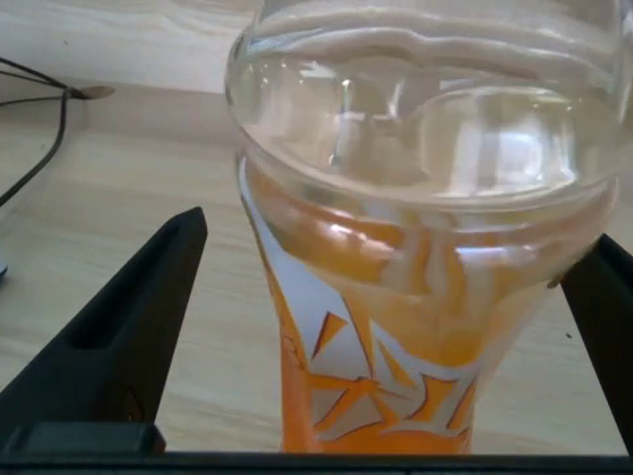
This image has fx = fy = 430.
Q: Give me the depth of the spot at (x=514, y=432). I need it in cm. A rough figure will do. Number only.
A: 20
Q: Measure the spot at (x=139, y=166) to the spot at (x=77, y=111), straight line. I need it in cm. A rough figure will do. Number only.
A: 16
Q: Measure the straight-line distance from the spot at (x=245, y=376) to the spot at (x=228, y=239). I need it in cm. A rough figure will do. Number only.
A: 12
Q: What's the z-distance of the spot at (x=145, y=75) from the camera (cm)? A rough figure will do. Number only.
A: 55
